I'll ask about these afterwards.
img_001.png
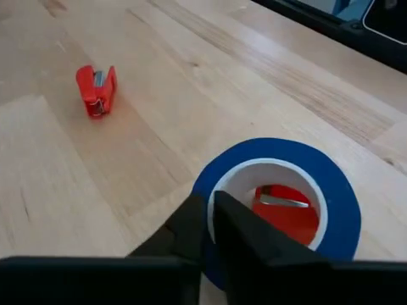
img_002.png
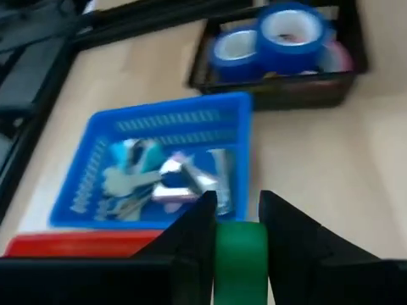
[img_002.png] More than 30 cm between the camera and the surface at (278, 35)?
no
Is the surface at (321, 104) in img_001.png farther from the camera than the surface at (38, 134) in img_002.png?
no
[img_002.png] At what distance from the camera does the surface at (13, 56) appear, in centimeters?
262.0 cm
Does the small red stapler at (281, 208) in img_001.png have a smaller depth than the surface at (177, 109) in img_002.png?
yes
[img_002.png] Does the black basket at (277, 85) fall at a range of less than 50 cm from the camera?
yes
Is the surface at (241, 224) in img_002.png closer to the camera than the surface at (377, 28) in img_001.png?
yes
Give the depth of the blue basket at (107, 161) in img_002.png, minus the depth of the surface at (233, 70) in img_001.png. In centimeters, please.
5.0 cm
